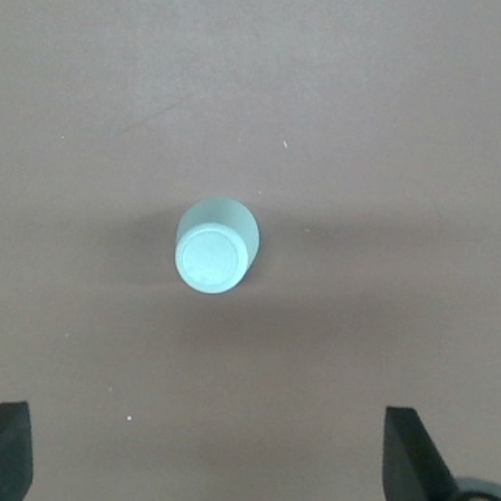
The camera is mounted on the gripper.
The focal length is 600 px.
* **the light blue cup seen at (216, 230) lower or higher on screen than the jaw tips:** higher
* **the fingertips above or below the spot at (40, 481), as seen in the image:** above
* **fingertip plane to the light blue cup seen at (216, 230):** 29.8 cm
